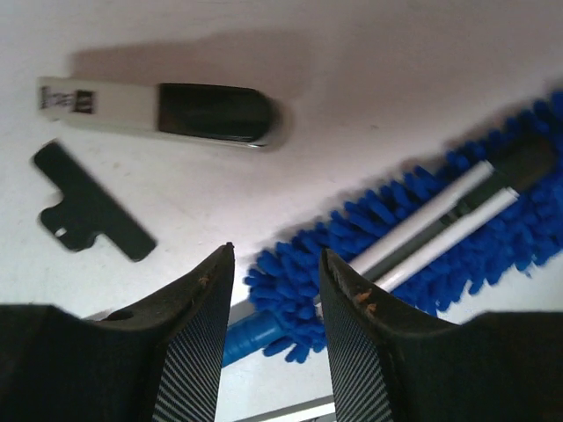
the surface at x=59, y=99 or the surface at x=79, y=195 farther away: The surface at x=79, y=195.
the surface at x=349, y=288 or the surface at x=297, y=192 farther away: The surface at x=297, y=192.
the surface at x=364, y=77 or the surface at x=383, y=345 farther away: The surface at x=364, y=77.
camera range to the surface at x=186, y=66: 22.8 centimeters.
